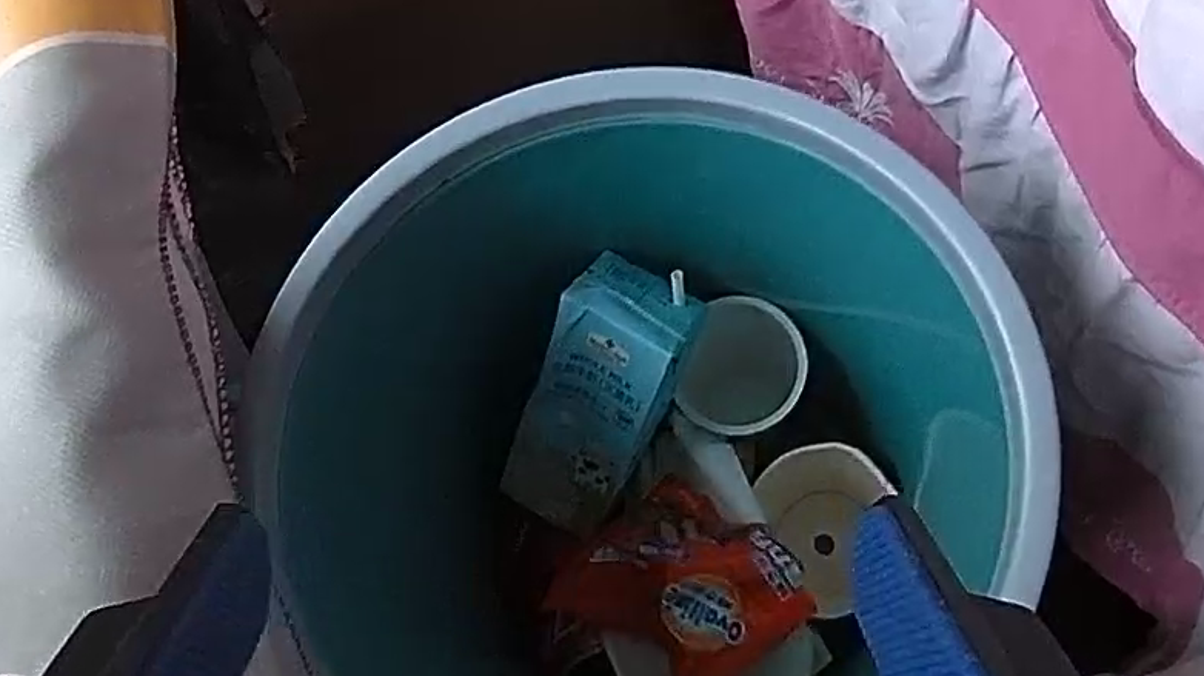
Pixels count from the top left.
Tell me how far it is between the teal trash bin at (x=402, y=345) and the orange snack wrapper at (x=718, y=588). About 14.8 centimetres.
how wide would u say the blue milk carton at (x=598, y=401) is About 5.0 centimetres.
